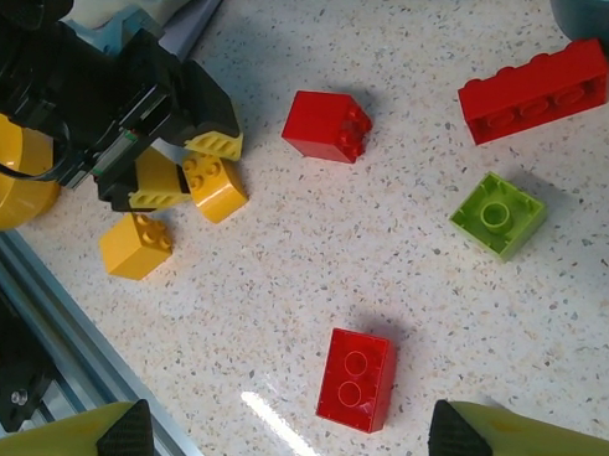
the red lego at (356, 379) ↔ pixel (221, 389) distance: 0.106 metres
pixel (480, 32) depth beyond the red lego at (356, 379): 0.040 metres
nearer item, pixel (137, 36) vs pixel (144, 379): pixel (137, 36)
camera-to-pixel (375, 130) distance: 0.308 metres
